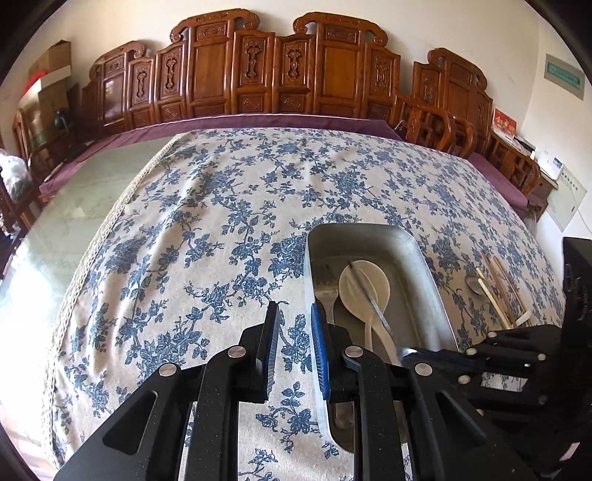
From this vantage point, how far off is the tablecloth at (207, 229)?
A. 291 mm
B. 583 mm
A

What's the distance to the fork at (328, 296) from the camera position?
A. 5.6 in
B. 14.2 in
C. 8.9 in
C

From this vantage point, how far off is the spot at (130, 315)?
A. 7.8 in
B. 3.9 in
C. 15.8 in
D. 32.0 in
A

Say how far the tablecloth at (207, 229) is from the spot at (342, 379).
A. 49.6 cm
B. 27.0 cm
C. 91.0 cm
B

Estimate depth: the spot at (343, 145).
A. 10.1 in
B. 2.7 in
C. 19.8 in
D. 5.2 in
C

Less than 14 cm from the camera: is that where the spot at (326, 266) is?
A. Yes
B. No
B

